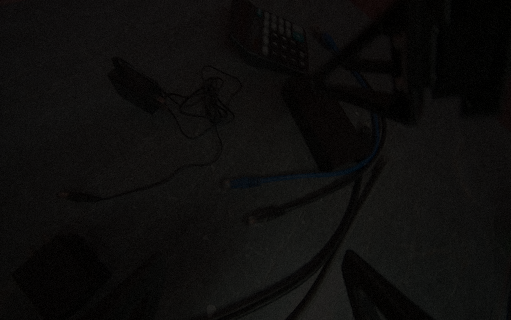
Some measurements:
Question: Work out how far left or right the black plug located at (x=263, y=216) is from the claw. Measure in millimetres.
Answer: 12 mm to the right.

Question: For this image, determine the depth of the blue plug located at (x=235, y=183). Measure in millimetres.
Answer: 207 mm.

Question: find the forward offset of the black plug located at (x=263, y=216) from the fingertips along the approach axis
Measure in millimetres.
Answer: 89 mm.

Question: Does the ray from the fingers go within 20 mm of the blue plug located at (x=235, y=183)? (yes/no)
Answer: No.

